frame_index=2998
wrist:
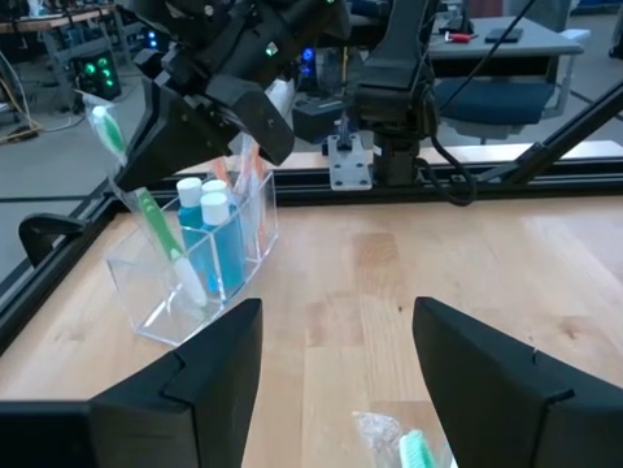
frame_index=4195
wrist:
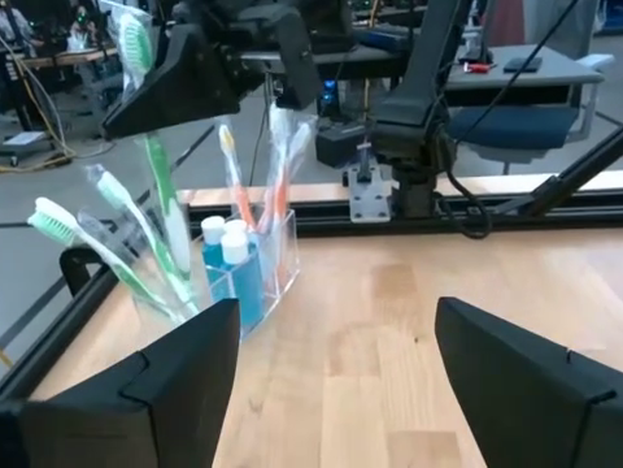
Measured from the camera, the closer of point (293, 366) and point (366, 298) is point (293, 366).
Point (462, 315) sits 9.3 centimeters from the camera.
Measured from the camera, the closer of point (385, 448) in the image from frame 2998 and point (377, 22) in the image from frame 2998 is point (385, 448) in the image from frame 2998.
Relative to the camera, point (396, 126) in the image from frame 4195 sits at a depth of 48.8 centimeters.
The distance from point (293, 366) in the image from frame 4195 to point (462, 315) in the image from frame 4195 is 28.6 centimeters.
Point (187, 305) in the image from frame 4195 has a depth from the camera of 33.6 centimeters.
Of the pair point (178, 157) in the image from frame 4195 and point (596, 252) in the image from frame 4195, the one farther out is point (178, 157) in the image from frame 4195.
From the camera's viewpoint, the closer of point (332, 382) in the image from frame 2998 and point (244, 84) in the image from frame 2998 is point (244, 84) in the image from frame 2998.
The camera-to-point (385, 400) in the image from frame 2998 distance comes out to 28.7 centimeters.
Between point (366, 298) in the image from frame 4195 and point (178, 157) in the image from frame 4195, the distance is 328.2 centimeters.
